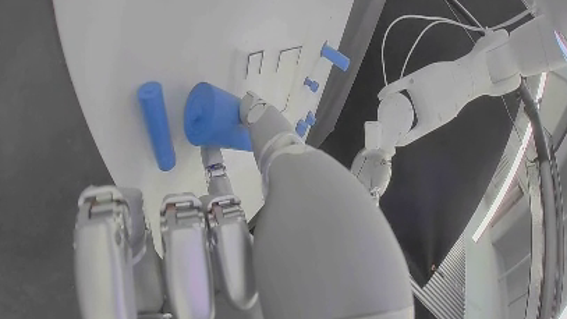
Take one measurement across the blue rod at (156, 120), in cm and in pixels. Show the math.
True span: about 5.3 cm
Endpoints: (147, 82), (169, 170)
Apparent span = sqrt((169 - 147)^2 + (170 - 82)^2) = 91 px
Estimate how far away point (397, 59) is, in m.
0.621
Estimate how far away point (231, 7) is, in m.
0.112
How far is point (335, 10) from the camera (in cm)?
23.4
